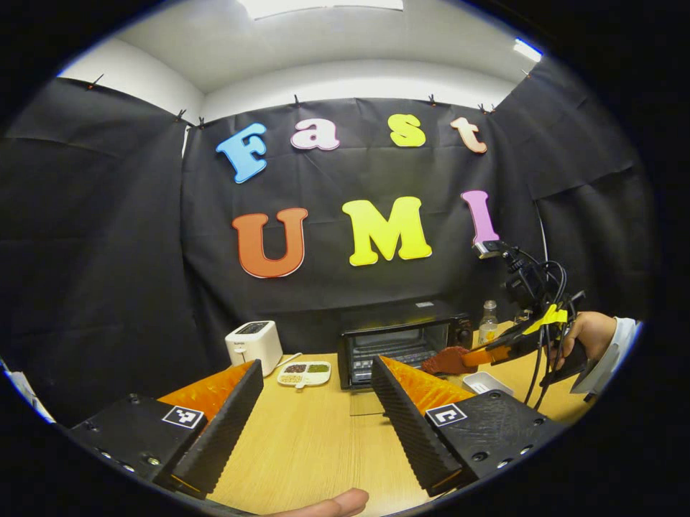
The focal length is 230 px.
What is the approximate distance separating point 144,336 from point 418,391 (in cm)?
84.3

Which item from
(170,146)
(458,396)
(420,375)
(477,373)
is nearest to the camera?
(458,396)

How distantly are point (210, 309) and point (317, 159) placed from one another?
86.7 centimetres

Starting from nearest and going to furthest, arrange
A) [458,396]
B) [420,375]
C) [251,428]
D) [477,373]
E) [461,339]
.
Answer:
[458,396]
[420,375]
[251,428]
[477,373]
[461,339]

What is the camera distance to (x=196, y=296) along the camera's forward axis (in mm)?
793

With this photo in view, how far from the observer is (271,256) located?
855mm

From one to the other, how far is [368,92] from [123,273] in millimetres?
1545

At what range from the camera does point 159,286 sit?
0.61m

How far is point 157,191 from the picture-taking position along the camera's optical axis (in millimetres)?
636

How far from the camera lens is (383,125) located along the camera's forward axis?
96.3 centimetres

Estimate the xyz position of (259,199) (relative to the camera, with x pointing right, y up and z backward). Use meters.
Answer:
(-0.350, 0.281, -0.884)

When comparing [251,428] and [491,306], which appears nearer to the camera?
[251,428]

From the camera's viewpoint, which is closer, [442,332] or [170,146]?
[442,332]

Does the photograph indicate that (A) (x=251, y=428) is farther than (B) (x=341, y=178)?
No

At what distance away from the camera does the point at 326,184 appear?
91.1 cm

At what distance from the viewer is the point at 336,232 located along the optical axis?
885 millimetres

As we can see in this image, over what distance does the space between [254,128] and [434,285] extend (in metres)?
1.17

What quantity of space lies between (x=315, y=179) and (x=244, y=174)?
32.6 centimetres

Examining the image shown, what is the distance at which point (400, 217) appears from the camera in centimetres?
91.2

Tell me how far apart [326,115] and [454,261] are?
987mm

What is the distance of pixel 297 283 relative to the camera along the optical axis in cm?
84.4

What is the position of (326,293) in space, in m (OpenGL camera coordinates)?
(-0.067, -0.148, -0.845)

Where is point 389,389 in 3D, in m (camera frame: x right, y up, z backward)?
(0.026, -0.081, -0.105)
